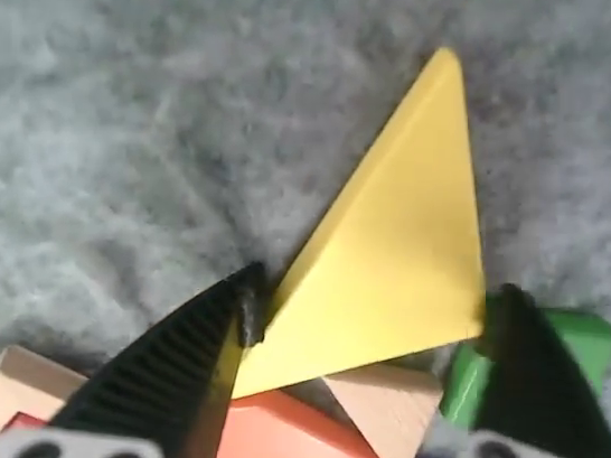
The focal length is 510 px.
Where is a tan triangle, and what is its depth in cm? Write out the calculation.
Location: (389, 401)
Edges: (359, 428), (431, 375)
Apparent size = √((431 − 359)² + (428 − 375)²) = 89 px
Physical size ≈ 2.4 cm
Depth = focal length × physical size / apparent size = 510 × 2.4 / 89 = 13.8 cm
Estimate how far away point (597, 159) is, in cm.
10.7
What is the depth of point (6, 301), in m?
0.121
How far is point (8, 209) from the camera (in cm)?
10.8
